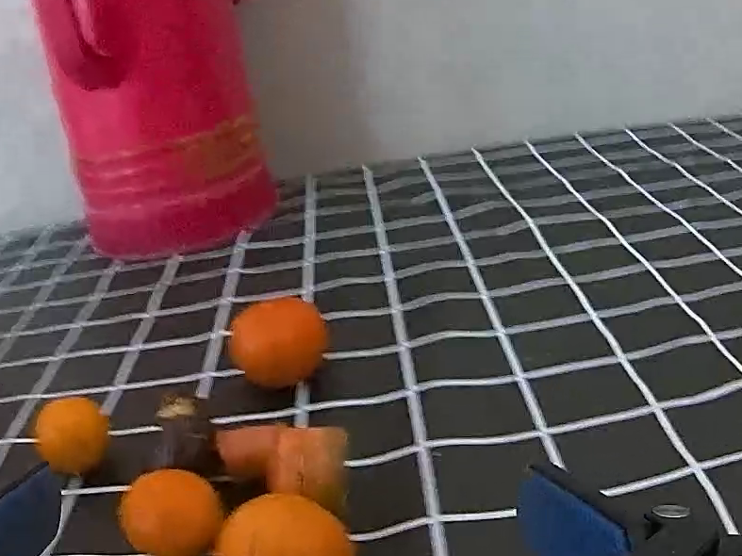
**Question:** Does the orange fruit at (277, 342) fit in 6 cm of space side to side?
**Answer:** Yes.

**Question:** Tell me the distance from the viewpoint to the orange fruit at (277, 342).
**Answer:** Around 28.8 cm.

